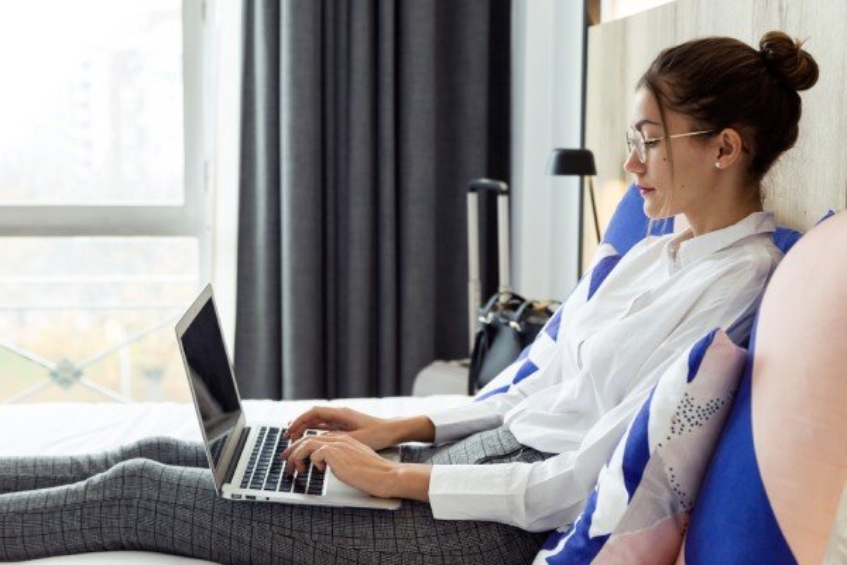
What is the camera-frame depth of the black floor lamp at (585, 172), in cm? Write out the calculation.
Edge pixels: (557, 148), (580, 274)
Actual size across the view: about 31.2 cm
Apparent size = sqrt((580 - 557)^2 + (274 - 148)^2) = 128 px
Focal length: about 1040 px
Distance = focal length * actual size / apparent size = 1040 * 31.2 / 128 = 253.5 cm
